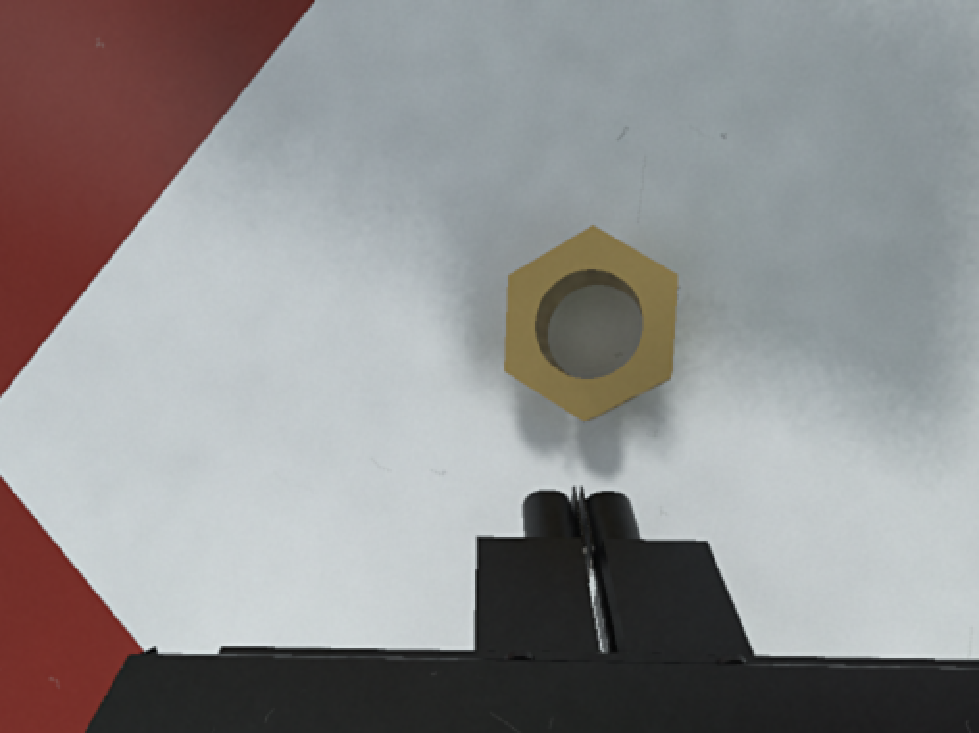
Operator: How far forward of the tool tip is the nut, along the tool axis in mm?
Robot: 18 millimeters
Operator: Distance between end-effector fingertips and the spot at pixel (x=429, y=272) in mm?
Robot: 73 millimeters
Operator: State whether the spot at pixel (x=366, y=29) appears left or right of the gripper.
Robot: Left
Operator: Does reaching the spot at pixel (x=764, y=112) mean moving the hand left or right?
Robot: Right
